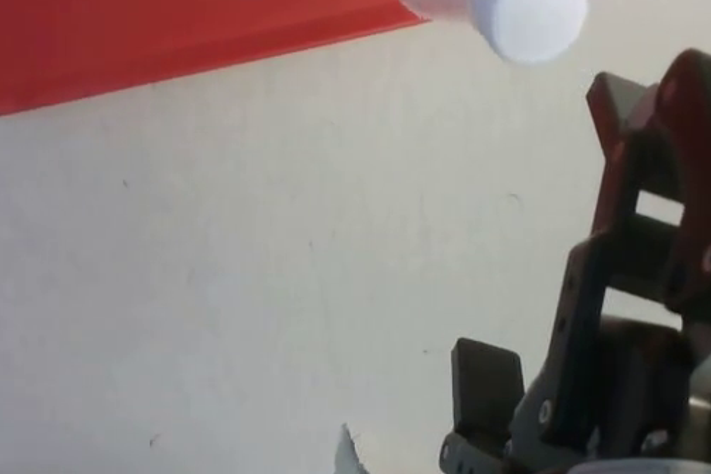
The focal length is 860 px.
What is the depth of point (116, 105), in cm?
47.1
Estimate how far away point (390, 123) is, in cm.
53.3
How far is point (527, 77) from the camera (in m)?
0.540
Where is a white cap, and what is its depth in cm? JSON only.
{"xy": [530, 26], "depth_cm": 24.8}
